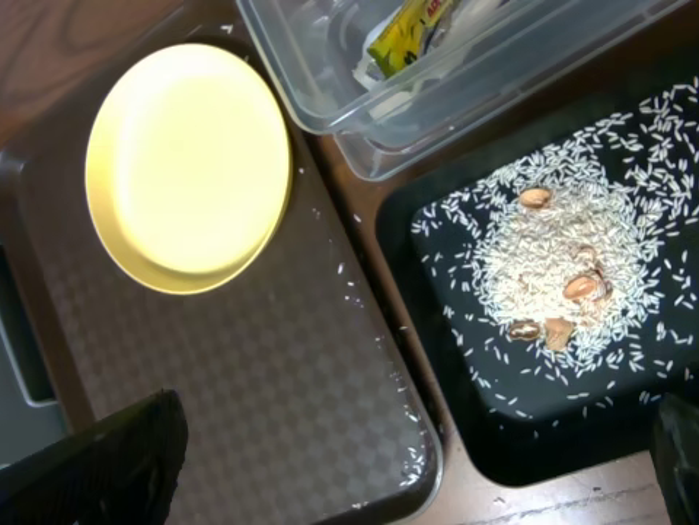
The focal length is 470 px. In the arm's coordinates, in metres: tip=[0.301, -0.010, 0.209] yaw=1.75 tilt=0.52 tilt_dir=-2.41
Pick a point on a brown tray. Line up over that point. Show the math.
Brown tray: pixel (315, 446)
Where the gripper would land: (510, 318)
Gap right in the picture ≈ -0.140 m
Gap up in the picture ≈ -0.099 m
Picture right, in the arm's axes = (cos(yaw), sin(yaw)) = (cos(1.75), sin(1.75)) = (-0.178, 0.984)
Picture up, in the arm's axes = (-sin(yaw), cos(yaw)) = (-0.984, -0.178)
Move = gap right × picture right + gap up × picture up = -0.140 × (-0.178, 0.984) + (-0.099) × (-0.984, -0.178) = (0.122, -0.120) m
Target = tip + move = (0.301, -0.010) + (0.122, -0.120) = (0.423, -0.130) m
Distance to move = √(0.122² + (-0.120)²) = 0.171 m
Lined up to begin with (within 0.02 m)? 0.171 ≥ 0.02, so no
